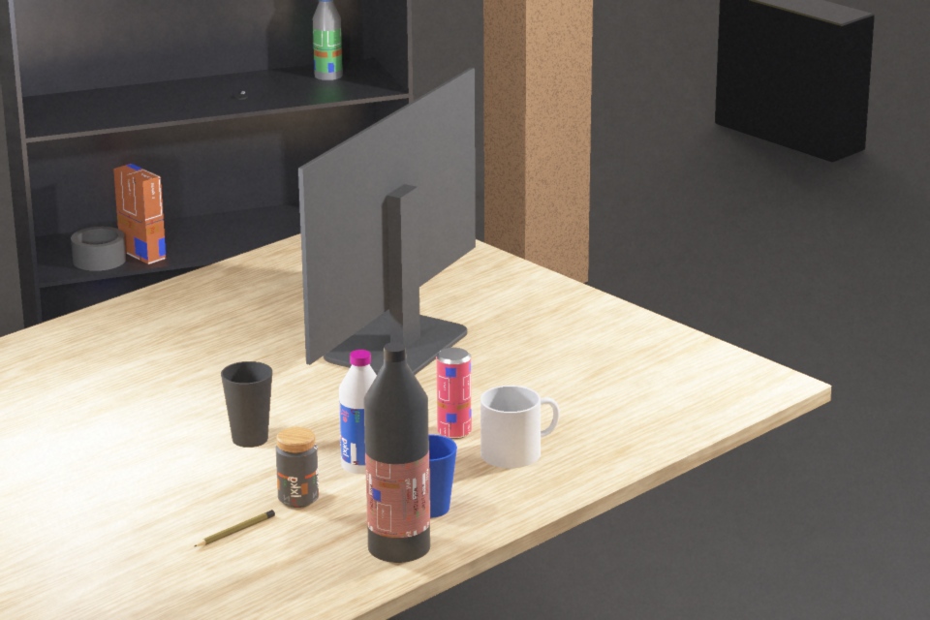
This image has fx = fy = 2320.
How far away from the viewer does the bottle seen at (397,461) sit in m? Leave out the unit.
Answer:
3.16
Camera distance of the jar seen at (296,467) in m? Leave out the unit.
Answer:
3.33
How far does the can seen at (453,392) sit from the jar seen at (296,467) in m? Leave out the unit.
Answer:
0.31
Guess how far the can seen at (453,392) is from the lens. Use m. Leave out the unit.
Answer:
3.52
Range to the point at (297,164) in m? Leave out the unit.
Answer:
4.58
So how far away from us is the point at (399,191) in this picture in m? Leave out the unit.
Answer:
3.73
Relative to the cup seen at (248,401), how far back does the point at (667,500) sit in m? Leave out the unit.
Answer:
1.19
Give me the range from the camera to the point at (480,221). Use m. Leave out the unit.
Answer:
6.02
